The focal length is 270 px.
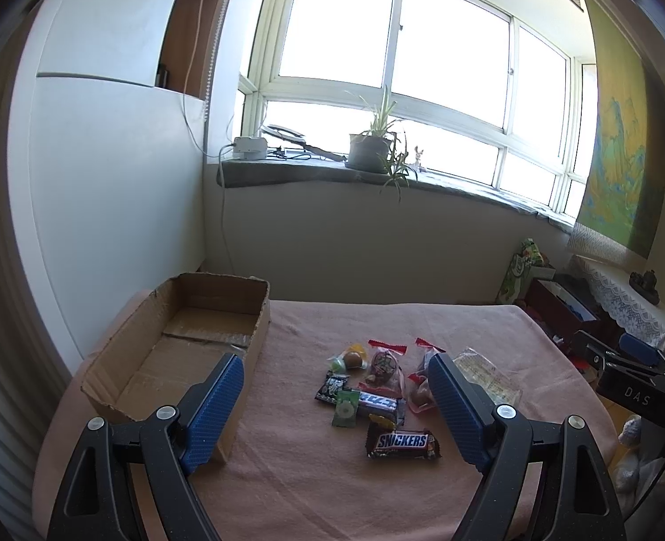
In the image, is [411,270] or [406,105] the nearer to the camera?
[411,270]

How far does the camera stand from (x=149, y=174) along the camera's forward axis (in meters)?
0.436

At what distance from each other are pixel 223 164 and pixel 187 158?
134 mm

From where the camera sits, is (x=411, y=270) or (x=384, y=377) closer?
(x=384, y=377)

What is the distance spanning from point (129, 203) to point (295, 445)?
1.546 ft

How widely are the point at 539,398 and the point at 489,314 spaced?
0.230 m

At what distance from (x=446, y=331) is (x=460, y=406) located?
0.391 m

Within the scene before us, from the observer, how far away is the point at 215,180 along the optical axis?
74.7 cm

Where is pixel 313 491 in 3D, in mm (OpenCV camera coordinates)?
(-18, 199, 187)

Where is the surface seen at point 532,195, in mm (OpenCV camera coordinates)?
(1557, -604, 1653)

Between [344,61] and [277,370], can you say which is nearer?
[277,370]

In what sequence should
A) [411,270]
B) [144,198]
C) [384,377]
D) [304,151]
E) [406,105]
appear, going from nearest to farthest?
[384,377]
[144,198]
[411,270]
[304,151]
[406,105]

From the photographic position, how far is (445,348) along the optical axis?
39.1 cm

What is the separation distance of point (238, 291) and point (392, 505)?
35.2 centimetres

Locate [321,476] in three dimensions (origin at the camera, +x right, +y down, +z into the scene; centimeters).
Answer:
(-1.1, 19.2, 20.3)

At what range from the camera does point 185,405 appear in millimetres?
72

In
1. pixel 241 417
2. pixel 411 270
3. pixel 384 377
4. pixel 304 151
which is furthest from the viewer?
pixel 304 151

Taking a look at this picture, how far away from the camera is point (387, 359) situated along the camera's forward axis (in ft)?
1.076

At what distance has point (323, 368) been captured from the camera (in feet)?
1.110

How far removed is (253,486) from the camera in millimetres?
181

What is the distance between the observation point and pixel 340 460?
22.0cm

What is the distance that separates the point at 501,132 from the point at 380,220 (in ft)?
4.612

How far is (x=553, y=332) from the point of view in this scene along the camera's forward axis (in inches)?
29.10
